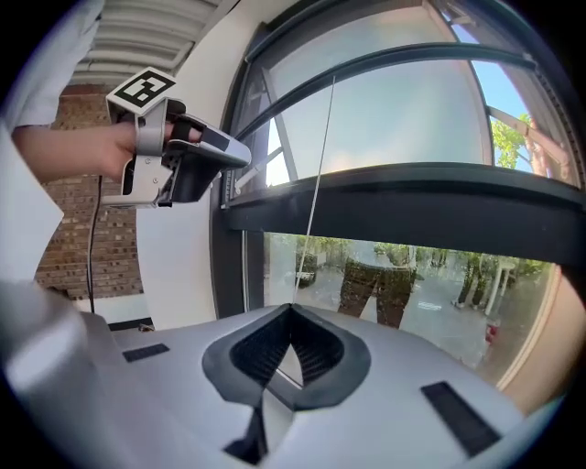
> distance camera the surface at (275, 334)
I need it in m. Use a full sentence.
The picture puts the surface at (275, 334) at a depth of 0.083 meters.
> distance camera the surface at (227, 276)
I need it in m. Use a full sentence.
The range from the camera to the surface at (227, 276) is 0.499 meters.
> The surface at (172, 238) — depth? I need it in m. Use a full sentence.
In this image, the depth of the surface at (172, 238) is roughly 0.374 meters.
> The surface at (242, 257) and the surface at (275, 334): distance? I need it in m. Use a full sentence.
The actual distance between the surface at (242, 257) and the surface at (275, 334) is close to 0.485 meters.
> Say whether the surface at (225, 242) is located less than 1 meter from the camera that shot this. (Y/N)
Y
